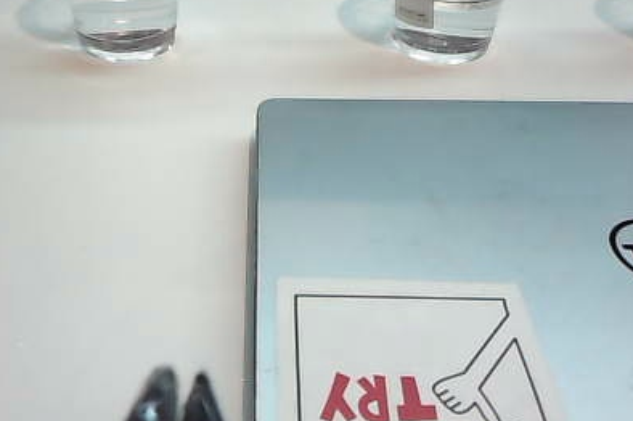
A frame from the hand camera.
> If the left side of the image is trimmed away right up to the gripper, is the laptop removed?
No.
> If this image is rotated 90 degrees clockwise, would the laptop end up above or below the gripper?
Below.
